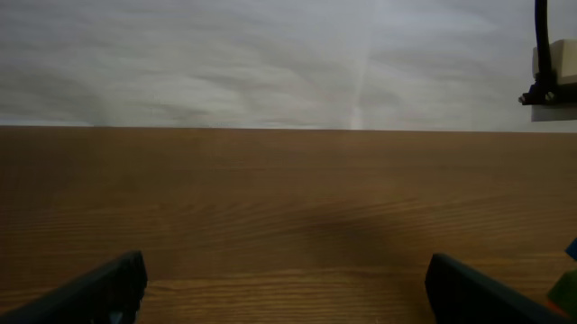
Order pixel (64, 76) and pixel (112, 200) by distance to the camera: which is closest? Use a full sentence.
Depth-wise, of pixel (64, 76) and pixel (112, 200), the nearer is pixel (112, 200).
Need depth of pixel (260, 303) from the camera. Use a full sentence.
From the lens, pixel (260, 303) is about 280 millimeters away.
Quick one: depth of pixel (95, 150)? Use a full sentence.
The camera sees pixel (95, 150) at a depth of 517 millimeters.
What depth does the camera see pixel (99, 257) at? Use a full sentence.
The camera depth at pixel (99, 257) is 315 millimeters.
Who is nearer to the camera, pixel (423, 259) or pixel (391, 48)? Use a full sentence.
In the depth comparison of pixel (423, 259) and pixel (391, 48), the closer one is pixel (423, 259).
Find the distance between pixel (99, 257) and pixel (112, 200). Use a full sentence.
The distance separating pixel (99, 257) and pixel (112, 200) is roughly 107 millimeters.
